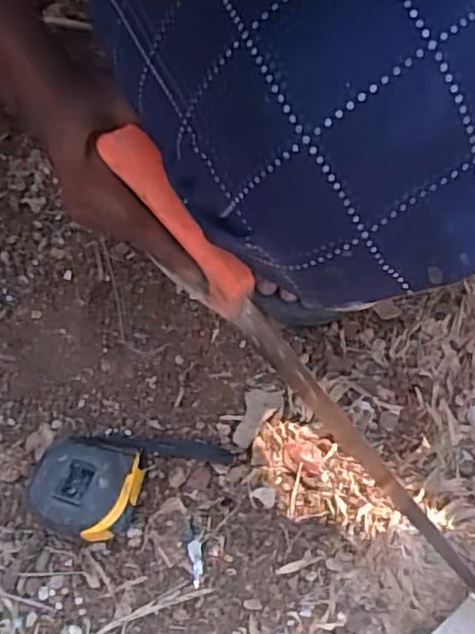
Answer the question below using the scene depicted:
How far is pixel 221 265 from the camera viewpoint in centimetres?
39.3

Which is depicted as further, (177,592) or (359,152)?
(177,592)

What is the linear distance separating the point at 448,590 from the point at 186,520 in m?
0.218

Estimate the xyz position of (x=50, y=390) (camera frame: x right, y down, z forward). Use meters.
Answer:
(-0.158, 0.064, 0.549)

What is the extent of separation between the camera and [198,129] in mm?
234

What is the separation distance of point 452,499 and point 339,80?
40.7 cm

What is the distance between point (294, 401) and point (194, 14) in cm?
36.0

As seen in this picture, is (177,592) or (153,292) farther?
(153,292)

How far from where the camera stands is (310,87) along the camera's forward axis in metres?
0.198

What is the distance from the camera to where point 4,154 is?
0.653 meters

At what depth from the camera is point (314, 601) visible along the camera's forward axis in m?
0.472

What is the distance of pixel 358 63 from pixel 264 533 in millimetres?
396

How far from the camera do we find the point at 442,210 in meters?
0.210

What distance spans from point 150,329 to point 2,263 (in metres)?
0.144

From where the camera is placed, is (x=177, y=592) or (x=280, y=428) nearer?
(x=177, y=592)

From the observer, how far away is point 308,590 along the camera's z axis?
0.477m

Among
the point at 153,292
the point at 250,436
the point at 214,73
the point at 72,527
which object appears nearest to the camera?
the point at 214,73

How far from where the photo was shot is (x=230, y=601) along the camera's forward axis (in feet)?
1.576

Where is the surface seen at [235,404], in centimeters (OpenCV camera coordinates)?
(-0.1, 7.6, 54.2)

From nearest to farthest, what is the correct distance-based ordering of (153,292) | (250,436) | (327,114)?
(327,114) < (250,436) < (153,292)

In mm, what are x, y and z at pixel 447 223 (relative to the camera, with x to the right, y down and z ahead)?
(69, -30, 212)

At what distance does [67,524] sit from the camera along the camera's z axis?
18.30 inches

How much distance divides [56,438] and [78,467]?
0.052 m
